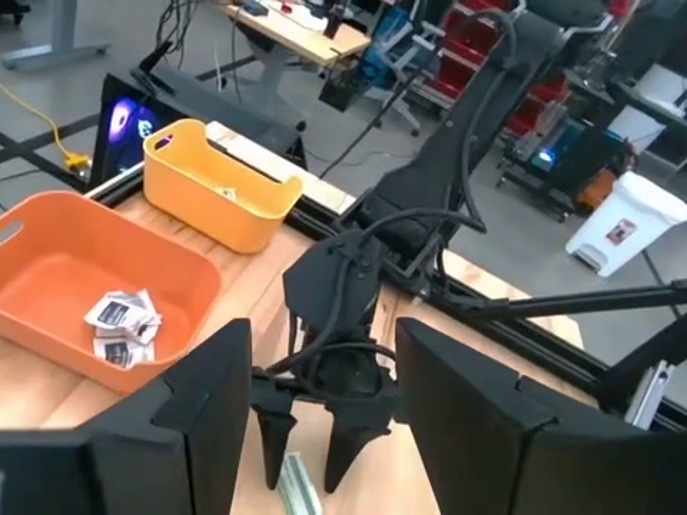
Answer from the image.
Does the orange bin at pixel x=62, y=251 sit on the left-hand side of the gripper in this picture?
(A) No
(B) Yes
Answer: (B)
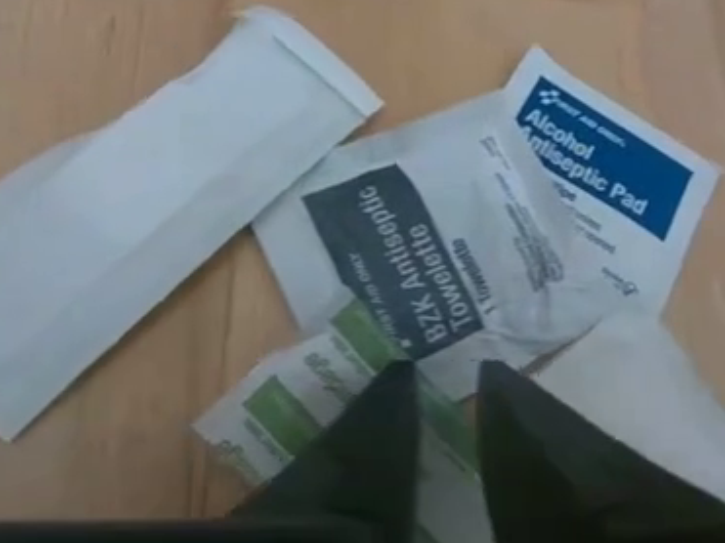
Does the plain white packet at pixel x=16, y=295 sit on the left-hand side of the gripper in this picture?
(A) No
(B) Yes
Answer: (B)
